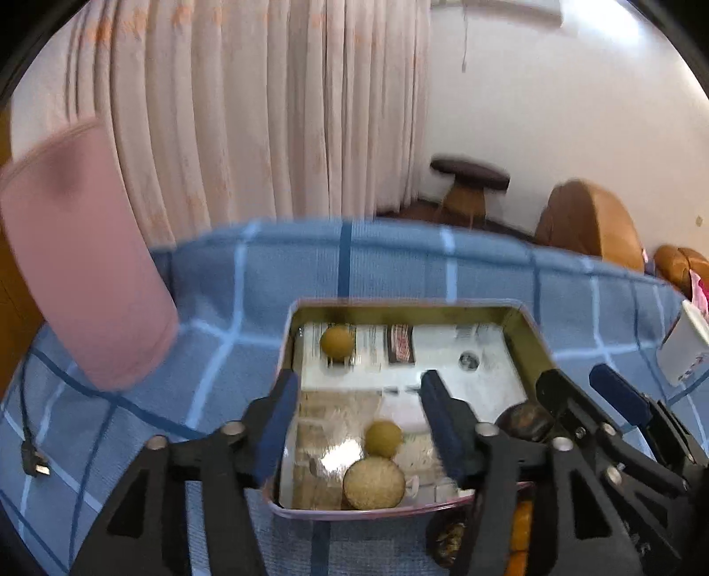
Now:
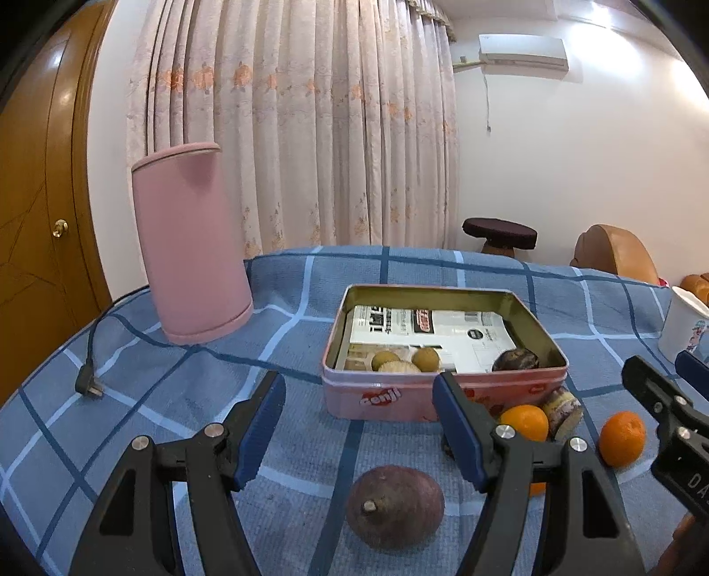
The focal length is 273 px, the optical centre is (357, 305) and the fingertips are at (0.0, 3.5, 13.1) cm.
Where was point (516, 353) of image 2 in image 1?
[526, 414]
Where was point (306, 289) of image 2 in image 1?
[240, 295]
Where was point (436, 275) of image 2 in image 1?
[418, 273]
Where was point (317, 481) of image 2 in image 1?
out of view
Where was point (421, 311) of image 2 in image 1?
[397, 327]
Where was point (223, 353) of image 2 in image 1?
[146, 410]
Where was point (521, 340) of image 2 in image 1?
[524, 363]
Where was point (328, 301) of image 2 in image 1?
[270, 309]
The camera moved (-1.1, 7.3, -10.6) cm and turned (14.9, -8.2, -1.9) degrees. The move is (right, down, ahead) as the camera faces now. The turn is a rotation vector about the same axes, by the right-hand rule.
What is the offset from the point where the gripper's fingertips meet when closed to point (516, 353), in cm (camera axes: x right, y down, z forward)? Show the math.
Same point in image 1: (526, 414)
Lens distortion: too large to triangulate
Depth: about 21.7 cm
Right of the camera: about 14.6 cm
Down from the camera: about 4.4 cm
From the fingertips = (right, down, depth) - fingertips = (14.6, 4.4, 21.7) - (0.0, 3.5, 13.1) = (14.6, 0.9, 8.6) cm
If I closed now, would that point be between the fingertips? no
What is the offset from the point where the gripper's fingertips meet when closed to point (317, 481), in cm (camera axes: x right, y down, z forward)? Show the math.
Same point in image 1: out of view, so can't triangulate
Depth: about 14.8 cm
Right of the camera: about -2.6 cm
Down from the camera: about 11.4 cm
From the fingertips = (right, down, depth) - fingertips = (-2.6, 11.4, 14.8) - (0.0, 3.5, 13.1) = (-2.6, 7.9, 1.7) cm
If I closed now, would that point be between the fingertips? no
